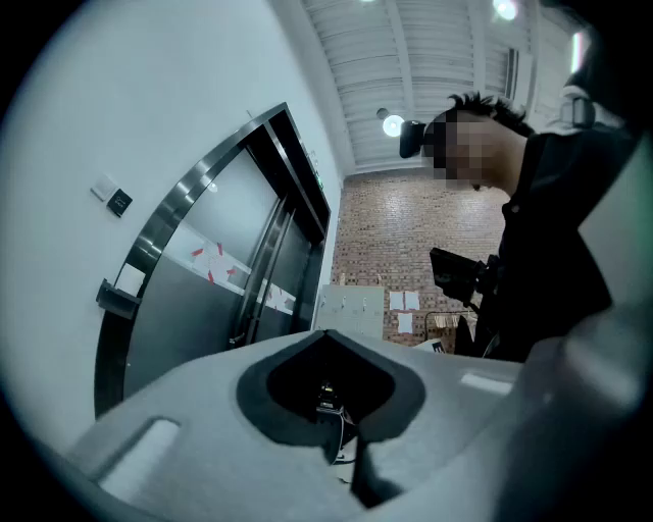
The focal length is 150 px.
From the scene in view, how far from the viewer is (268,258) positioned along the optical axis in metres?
1.538

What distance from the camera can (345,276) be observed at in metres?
2.558

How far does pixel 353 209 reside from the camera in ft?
12.186

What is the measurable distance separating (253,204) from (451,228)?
11.856 ft

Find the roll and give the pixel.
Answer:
(129, 278)

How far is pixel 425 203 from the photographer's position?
323.2 centimetres

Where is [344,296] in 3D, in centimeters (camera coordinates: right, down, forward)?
(24.9, 54.7, 219.1)

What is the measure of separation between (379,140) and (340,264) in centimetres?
396.2

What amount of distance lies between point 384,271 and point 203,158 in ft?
9.114

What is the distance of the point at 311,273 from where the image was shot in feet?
7.792

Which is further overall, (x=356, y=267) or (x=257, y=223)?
(x=356, y=267)

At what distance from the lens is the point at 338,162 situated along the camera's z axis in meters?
4.141

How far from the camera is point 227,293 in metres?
1.058

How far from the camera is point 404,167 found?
13.804ft

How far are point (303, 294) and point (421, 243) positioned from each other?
2.423 m

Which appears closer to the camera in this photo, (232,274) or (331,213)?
(232,274)

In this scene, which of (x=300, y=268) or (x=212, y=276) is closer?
(x=212, y=276)

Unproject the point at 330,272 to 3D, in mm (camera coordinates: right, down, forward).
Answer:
(54, 267, 2912)
